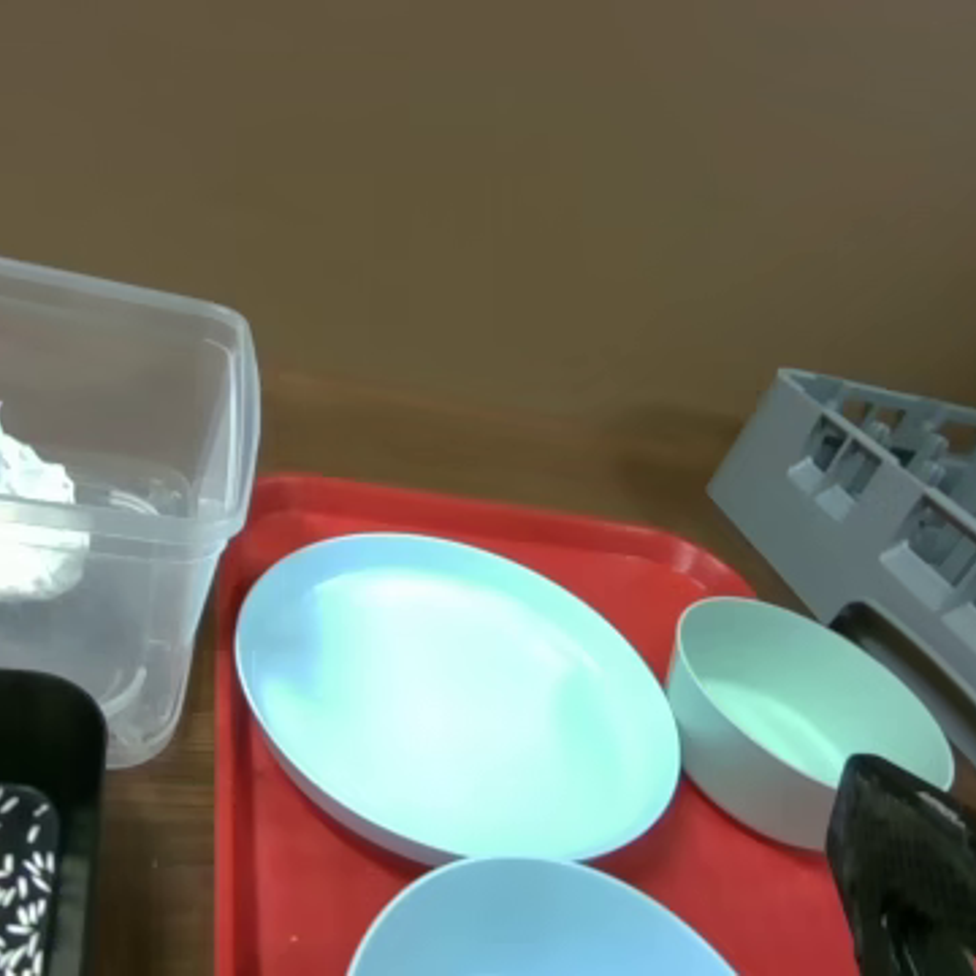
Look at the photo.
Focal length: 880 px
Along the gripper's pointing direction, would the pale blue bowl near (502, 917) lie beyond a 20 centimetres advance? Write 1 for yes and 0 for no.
0

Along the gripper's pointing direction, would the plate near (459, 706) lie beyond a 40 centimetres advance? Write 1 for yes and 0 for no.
0

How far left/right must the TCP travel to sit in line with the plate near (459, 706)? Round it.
Maybe 2 centimetres right.

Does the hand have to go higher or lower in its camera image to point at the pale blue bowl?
Down in the wrist-cam view.

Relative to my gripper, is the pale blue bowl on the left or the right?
The pale blue bowl? right.

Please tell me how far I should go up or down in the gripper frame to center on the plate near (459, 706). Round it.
It's 17 centimetres down.

